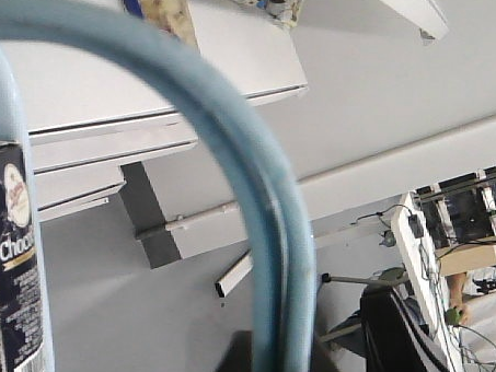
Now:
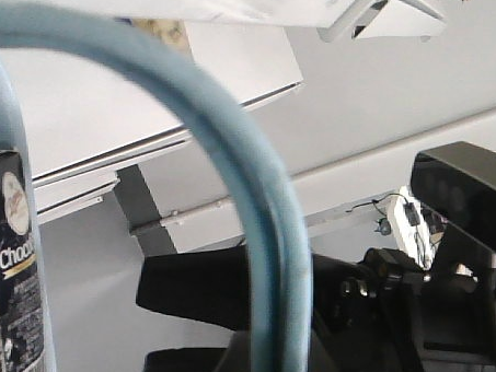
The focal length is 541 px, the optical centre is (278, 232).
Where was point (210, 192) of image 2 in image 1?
[216, 196]
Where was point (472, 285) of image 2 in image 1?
moved
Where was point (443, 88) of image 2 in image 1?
[446, 93]
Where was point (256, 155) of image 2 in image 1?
moved
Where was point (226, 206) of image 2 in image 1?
[231, 211]
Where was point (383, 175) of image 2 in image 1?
[387, 181]
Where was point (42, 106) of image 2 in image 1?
[47, 67]
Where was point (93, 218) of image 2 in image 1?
[99, 220]
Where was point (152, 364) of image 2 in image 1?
moved
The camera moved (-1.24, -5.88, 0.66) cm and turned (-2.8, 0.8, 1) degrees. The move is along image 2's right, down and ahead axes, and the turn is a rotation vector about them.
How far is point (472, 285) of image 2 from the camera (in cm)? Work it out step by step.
In image 1: it moved, so can't triangulate
Estimated depth ≈ 24.2 cm
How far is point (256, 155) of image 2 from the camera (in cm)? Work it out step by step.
In image 1: it moved, so can't triangulate
Estimated depth ≈ 8.6 cm
